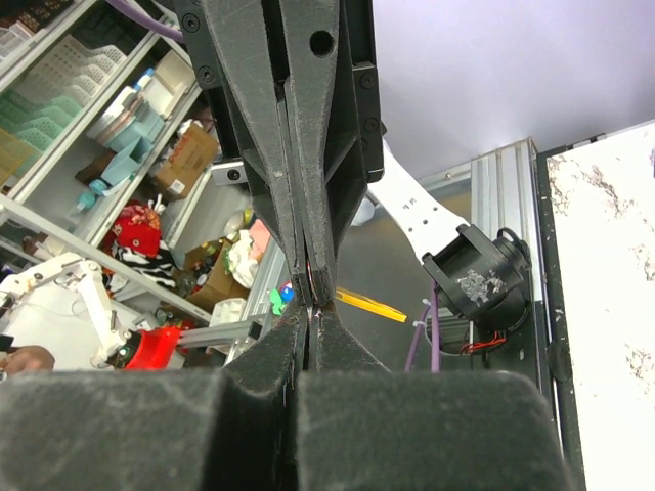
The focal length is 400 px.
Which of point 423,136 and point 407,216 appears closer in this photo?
point 407,216

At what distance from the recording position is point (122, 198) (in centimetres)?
185.3

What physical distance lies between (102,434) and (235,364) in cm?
5.1

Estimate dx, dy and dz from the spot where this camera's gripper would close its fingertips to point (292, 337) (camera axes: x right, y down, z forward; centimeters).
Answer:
(-0.3, 0.2, -5.0)

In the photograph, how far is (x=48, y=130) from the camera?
1722mm

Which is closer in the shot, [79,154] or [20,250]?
[20,250]

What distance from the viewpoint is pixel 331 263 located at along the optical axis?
0.121 m

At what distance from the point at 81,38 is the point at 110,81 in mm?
408

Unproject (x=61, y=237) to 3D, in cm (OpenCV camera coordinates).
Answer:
(-109.4, -4.0, 162.1)

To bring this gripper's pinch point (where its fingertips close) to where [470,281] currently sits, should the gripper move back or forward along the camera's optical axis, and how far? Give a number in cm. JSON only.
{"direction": "forward", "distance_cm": 23.8}

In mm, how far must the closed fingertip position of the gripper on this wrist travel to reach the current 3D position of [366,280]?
529

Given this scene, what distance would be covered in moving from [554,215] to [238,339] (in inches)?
22.87

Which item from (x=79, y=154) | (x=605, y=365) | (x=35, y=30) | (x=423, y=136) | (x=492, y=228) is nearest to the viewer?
(x=605, y=365)

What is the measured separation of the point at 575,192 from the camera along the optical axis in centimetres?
51.9

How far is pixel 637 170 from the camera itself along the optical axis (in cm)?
48.2

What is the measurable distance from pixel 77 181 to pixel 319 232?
2.403 meters

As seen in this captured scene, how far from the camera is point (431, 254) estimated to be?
0.410 meters

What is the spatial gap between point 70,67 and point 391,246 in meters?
2.180

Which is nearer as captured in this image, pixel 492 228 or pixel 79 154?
pixel 492 228

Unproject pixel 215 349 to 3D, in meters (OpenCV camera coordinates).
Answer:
(-0.242, 0.214, 0.846)

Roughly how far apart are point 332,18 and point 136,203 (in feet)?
6.739

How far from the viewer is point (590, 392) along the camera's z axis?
388mm

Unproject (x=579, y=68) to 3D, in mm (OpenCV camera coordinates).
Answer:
(322, -232, 513)

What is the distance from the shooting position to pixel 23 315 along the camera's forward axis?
1760 mm

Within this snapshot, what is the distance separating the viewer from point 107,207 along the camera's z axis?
1.850 meters

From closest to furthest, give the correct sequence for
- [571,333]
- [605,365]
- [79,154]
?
1. [605,365]
2. [571,333]
3. [79,154]

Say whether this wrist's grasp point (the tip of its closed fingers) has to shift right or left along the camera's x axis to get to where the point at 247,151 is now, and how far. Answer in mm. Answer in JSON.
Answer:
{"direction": "left", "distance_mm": 28}
